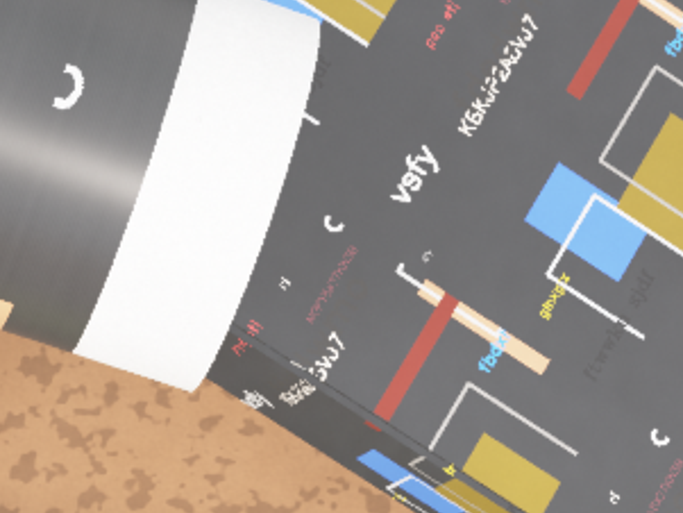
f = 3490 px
Question: Estimate the camera's range to pixel (513, 309).
(A) 949 mm (B) 451 mm (C) 215 mm (D) 1997 mm
Answer: (B)

Question: How far away from the viewer does pixel (516, 355) sit?
(A) 4349 mm (B) 2042 mm (C) 959 mm (D) 450 mm
Answer: (D)

Question: By what amount is pixel (48, 423) deeper than pixel (123, 244)?
(A) 124 mm (B) 234 mm
Answer: (A)

